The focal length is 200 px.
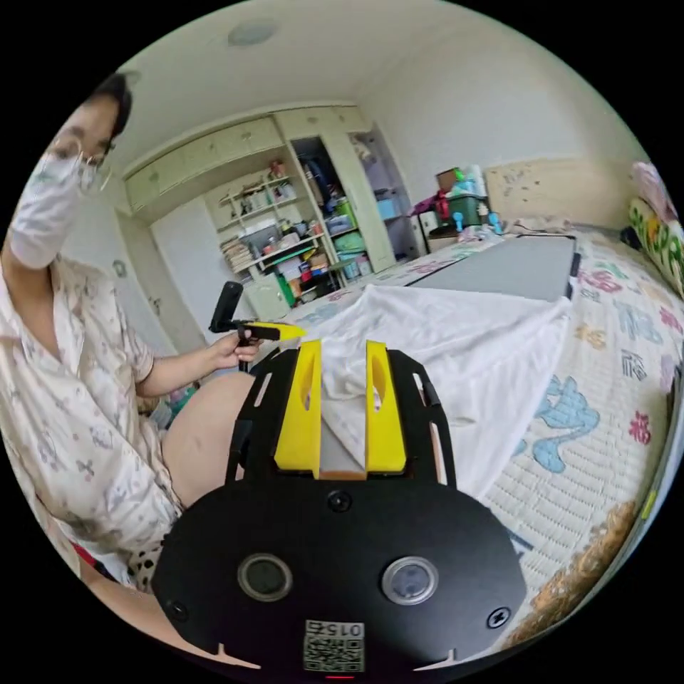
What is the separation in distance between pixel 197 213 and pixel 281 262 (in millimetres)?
2084

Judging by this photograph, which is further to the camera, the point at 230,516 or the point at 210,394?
the point at 210,394

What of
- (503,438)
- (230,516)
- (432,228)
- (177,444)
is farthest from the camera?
(432,228)

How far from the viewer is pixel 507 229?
164.1cm

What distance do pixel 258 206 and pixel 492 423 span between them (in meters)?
4.521

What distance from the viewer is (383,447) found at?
0.065 meters

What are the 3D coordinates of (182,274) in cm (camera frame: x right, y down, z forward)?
(-315.1, -146.5, 305.7)

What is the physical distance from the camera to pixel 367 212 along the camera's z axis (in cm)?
340.8

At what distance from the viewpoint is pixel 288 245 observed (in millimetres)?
3267

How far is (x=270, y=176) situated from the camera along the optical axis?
3077 millimetres

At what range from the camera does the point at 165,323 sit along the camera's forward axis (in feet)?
8.343

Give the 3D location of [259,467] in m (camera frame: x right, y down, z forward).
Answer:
(-0.028, 0.040, 0.058)

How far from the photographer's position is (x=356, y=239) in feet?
12.019

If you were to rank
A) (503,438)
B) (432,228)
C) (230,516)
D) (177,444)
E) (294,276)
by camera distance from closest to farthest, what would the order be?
(230,516) < (503,438) < (177,444) < (432,228) < (294,276)

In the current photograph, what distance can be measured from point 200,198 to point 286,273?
2.461m

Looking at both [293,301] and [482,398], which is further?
[293,301]

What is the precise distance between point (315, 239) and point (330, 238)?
1.123 feet

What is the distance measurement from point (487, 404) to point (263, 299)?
3.743m

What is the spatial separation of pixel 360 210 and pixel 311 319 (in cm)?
338.6

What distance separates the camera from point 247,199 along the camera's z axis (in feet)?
9.953

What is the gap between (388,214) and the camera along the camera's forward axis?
143.07 inches

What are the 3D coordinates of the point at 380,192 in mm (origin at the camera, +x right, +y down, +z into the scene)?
(804, -3334, 3510)

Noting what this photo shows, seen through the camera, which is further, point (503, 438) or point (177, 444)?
point (177, 444)
